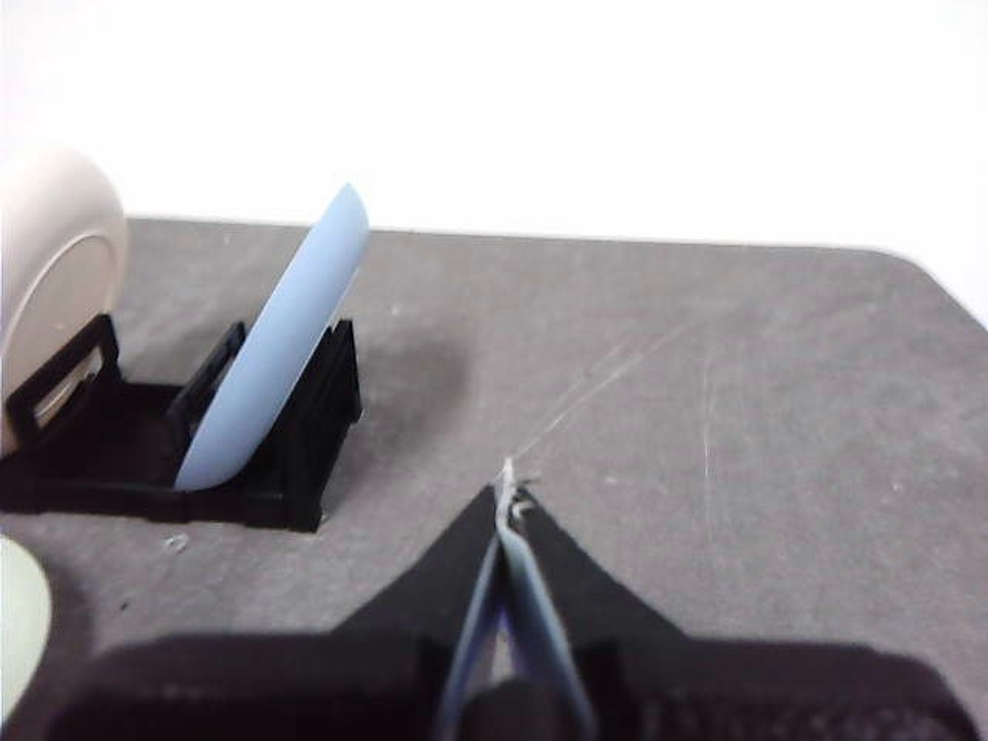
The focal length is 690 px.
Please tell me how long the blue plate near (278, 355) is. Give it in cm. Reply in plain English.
Maybe 17.4 cm.
